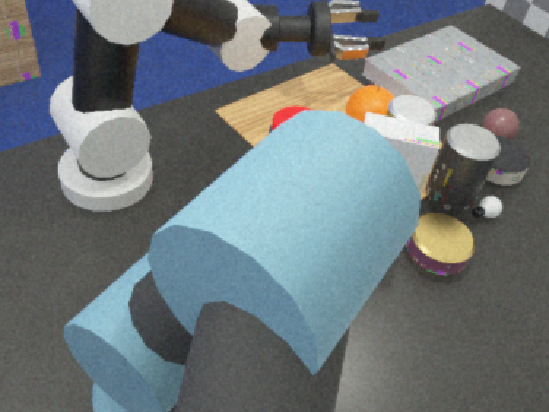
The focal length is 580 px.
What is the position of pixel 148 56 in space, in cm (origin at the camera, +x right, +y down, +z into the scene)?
(-45.2, -53.8, 208.2)

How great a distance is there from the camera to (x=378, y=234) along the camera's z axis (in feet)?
0.99

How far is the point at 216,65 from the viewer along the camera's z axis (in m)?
2.09

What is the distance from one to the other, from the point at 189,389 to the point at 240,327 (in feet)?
0.14

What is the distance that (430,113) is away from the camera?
0.79 m

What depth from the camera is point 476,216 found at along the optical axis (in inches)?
32.42

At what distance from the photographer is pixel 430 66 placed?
104.4cm

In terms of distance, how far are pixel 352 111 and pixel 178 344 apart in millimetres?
578

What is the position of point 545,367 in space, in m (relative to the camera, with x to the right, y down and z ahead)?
(0.318, 0.189, 0.686)

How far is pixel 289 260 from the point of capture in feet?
0.86

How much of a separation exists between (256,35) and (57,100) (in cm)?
30.7

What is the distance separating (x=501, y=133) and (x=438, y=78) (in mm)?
161

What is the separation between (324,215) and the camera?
0.928ft

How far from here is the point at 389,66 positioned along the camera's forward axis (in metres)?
1.03
